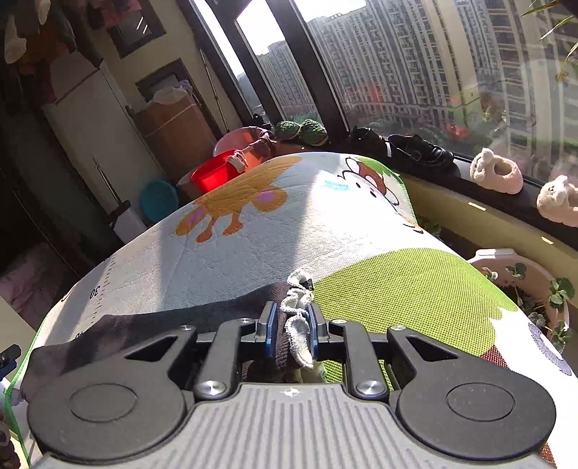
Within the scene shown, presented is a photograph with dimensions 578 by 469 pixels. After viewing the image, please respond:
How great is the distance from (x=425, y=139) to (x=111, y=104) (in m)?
2.31

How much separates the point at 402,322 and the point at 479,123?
0.79 m

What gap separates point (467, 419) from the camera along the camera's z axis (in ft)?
0.13

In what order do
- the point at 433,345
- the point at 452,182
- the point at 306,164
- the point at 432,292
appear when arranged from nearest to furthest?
1. the point at 433,345
2. the point at 432,292
3. the point at 306,164
4. the point at 452,182

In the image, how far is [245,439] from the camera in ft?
0.14

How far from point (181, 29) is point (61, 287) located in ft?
7.98

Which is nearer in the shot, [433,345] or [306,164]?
[433,345]

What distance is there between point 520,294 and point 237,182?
0.69 metres

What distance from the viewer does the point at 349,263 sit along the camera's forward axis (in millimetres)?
211

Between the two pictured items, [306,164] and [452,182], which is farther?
[452,182]

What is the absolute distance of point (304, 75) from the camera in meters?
1.01

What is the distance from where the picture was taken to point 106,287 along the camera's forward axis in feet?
1.24

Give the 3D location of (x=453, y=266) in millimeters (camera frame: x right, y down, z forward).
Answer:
(129, 18, 185)

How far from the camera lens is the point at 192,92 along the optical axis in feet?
6.21

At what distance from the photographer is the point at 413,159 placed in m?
0.77

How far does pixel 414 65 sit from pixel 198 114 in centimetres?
174.5

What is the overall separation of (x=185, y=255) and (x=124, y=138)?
2171 mm

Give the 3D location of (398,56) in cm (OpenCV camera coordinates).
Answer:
(35.5, -62.6, 68.1)

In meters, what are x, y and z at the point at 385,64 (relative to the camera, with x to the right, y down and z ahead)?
(0.332, -0.633, 0.752)

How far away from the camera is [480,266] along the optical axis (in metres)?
0.56

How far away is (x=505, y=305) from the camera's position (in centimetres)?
14.6

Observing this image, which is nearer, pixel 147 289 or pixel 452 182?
pixel 147 289

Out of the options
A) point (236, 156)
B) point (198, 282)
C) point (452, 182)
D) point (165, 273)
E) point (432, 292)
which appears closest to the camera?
point (432, 292)
